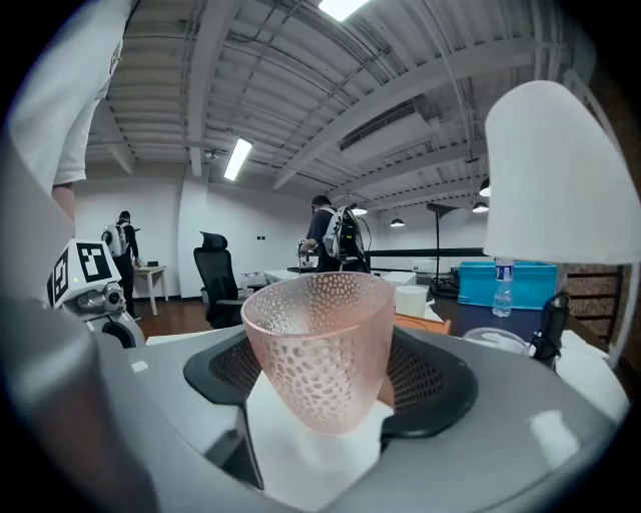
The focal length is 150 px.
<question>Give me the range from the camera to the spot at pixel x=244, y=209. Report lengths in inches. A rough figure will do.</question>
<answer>I'd estimate 132 inches.</answer>
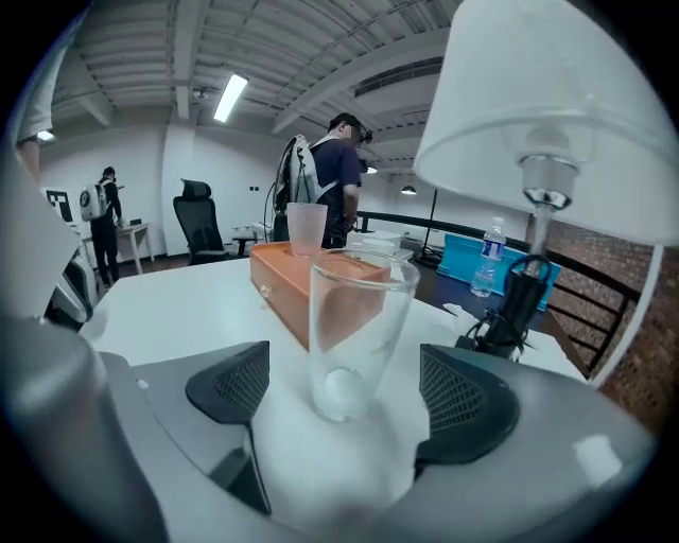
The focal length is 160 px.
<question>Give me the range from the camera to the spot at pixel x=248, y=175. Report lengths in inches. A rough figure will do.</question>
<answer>I'd estimate 113 inches.</answer>
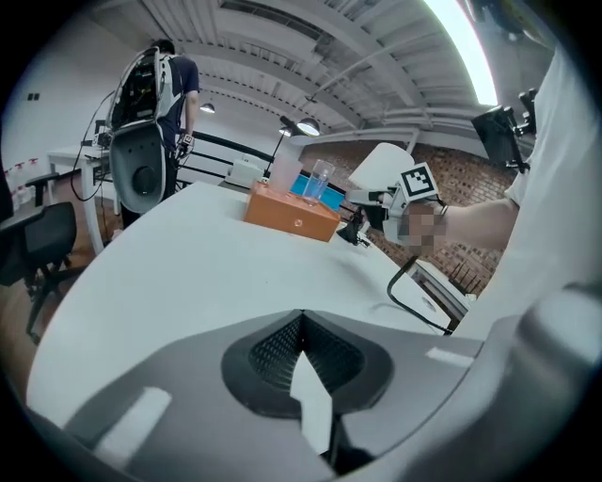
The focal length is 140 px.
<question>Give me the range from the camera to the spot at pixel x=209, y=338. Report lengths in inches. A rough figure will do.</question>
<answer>I'd estimate 4 inches.</answer>
